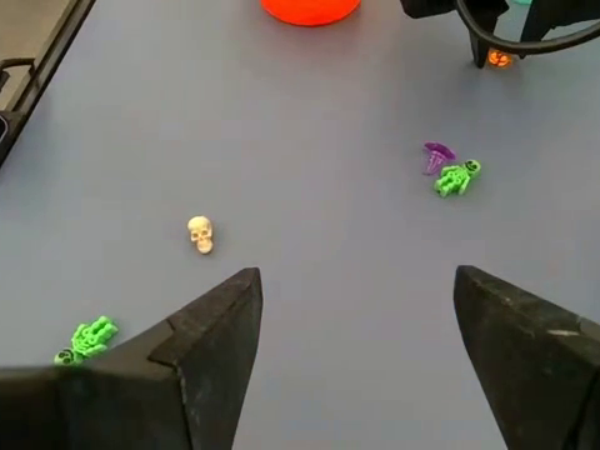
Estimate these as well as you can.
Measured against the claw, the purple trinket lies right.
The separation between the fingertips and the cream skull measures 17.3 cm.
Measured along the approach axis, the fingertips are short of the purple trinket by 19.3 cm.
